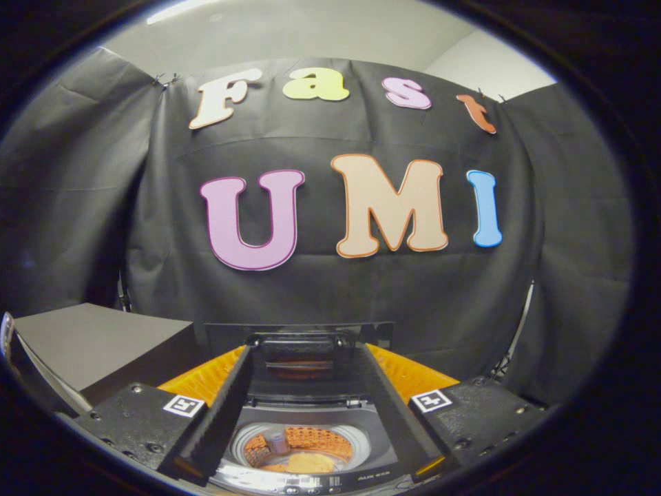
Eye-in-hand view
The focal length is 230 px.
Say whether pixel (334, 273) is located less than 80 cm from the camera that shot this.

Yep

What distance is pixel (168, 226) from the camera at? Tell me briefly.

Depth: 56.8 cm.

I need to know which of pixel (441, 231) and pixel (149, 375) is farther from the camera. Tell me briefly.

That would be pixel (441, 231).

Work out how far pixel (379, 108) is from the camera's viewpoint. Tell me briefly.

Somewhere near 58.7 cm.

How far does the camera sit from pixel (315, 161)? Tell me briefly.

56.7 cm.

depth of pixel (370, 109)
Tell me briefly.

It's 58.7 cm away.

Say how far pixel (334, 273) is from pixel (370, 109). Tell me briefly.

Roughly 59.8 cm.

